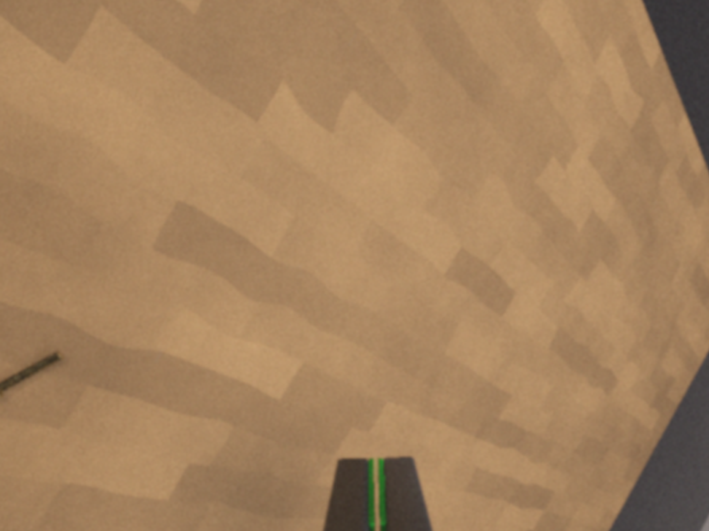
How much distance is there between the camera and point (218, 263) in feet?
0.682

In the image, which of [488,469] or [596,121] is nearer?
[596,121]

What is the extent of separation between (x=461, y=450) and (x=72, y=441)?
25.0cm

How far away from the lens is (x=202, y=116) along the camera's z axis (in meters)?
0.189

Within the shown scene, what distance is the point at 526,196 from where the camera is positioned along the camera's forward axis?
0.302 m

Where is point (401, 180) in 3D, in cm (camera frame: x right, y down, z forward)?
(2.5, -4.4, 24.7)

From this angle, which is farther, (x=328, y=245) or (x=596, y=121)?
(x=596, y=121)

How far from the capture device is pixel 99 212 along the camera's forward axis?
7.06 inches

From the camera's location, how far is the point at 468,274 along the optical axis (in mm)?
293

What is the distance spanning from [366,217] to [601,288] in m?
0.247

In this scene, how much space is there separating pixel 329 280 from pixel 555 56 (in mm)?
193

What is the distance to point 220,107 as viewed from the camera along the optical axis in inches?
7.55

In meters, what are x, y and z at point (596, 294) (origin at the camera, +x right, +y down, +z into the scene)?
(0.200, 0.024, 0.381)

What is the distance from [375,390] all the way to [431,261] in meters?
0.083

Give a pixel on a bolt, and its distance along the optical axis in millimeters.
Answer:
(18,377), 176 millimeters

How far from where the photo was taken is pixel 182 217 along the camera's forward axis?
0.195 m

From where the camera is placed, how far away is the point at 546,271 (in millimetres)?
335
